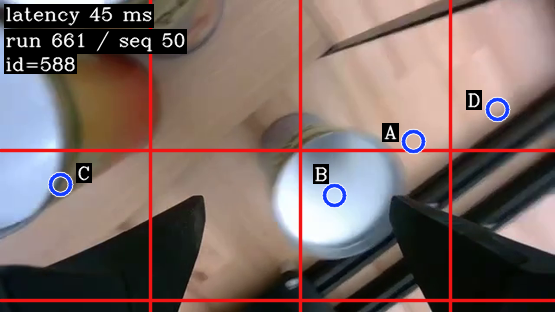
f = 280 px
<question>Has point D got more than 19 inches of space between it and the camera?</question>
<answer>No</answer>
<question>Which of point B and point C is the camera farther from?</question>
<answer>point B</answer>
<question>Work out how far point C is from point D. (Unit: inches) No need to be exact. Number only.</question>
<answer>12</answer>
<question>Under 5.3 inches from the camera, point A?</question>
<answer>No</answer>
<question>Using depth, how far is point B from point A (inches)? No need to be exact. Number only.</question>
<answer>6</answer>
